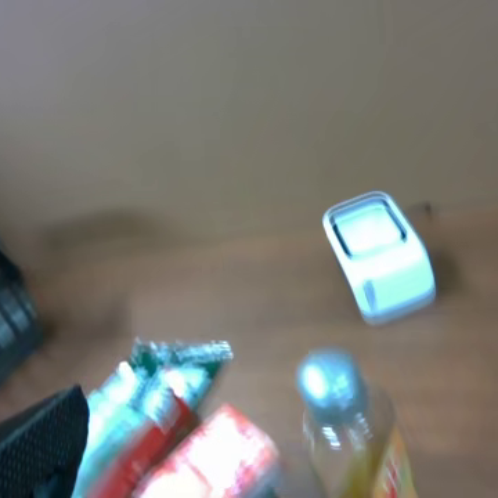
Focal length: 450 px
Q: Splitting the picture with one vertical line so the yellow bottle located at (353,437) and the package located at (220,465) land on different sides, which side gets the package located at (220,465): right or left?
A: Left.
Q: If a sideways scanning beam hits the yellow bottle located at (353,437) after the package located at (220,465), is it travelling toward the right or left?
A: Right.
